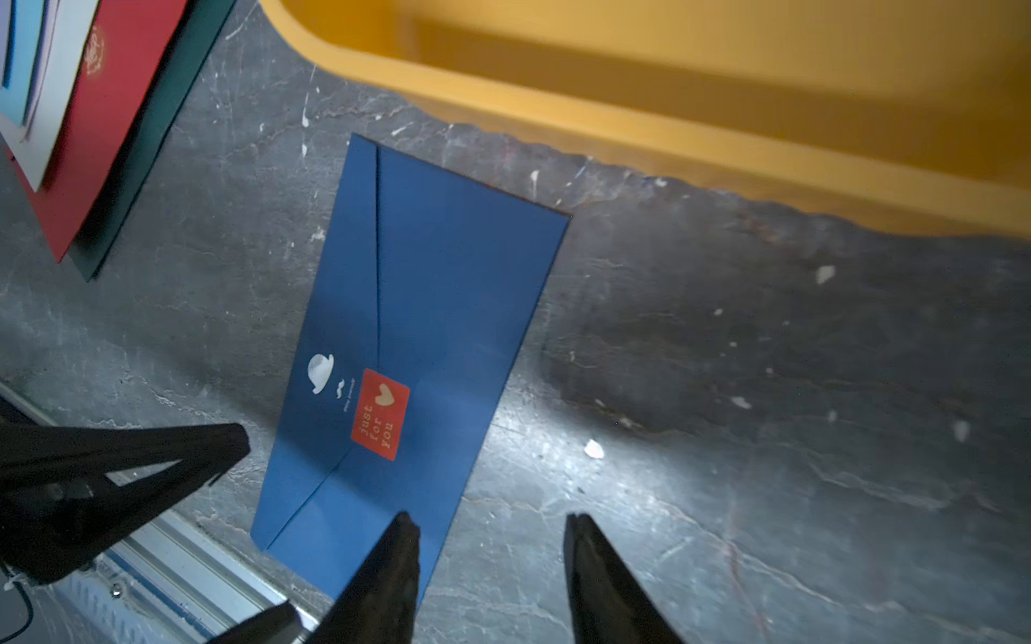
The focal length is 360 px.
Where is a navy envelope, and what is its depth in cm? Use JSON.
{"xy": [438, 253], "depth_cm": 16.0}
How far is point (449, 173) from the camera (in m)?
0.15
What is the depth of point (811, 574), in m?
0.13
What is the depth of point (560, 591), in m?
0.16
